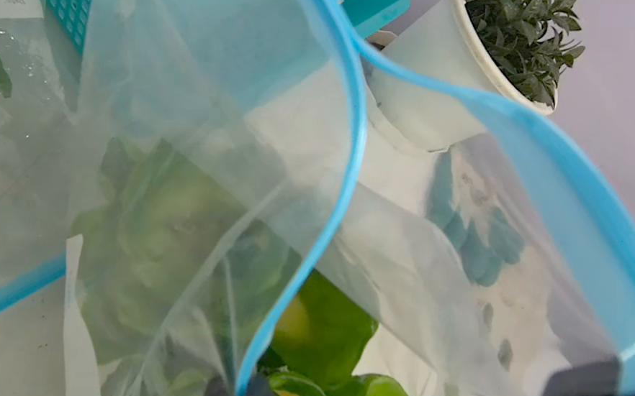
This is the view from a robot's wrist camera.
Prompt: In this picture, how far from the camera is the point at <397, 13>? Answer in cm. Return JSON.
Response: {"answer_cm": 47.2}

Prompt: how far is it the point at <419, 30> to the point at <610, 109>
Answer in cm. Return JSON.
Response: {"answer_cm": 25.3}

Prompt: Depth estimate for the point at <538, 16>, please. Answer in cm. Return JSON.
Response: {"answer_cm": 49.1}

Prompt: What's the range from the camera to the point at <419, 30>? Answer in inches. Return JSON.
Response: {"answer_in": 20.7}

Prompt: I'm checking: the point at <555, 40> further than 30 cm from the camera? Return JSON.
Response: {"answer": true}

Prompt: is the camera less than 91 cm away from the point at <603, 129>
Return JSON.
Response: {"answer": true}

